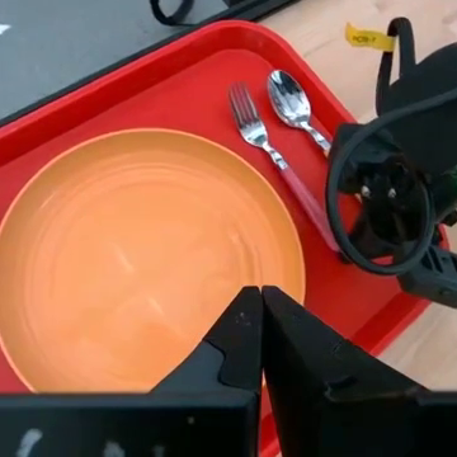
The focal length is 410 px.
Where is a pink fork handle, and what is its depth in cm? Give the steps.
Position in the image: (312, 208)
Edge pixels: (285, 168), (340, 249)
Size in the image = √((340 − 285)² + (249 − 168)²) = 98 px
Actual size ≈ 9.5 cm
Distance from the camera = focal length × actual size ÷ size in the image = 410 × 9.5 ÷ 98 = 39.7 cm
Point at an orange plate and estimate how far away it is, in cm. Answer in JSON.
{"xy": [149, 226], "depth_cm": 36.6}
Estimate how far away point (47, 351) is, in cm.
32.1
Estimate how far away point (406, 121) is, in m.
0.233
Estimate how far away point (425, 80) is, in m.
0.223
